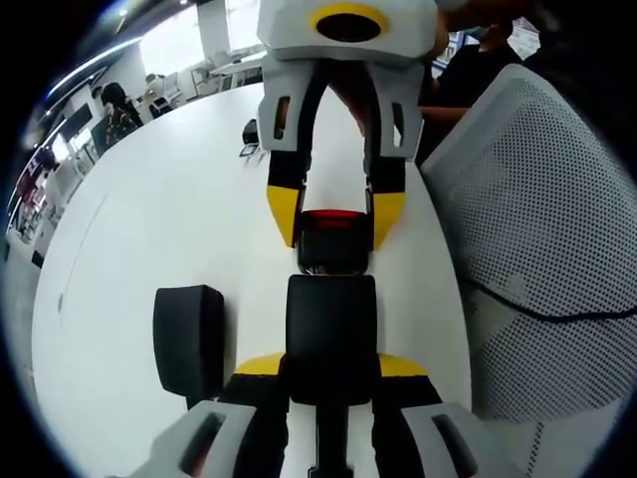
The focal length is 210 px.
Of point x=487, y=162 and point x=304, y=75, the one with the larger depth is point x=487, y=162.
Straight-line distance, point x=394, y=359 to point x=294, y=423: 7.6 cm.
Along the camera's viewing axis, point x=378, y=377 is 8.2 cm out.
Between point x=294, y=423 and point x=230, y=238, the lens is nearest to point x=294, y=423.
Point x=278, y=280 sits deeper in the scene than point x=394, y=359, by 5.4 cm.
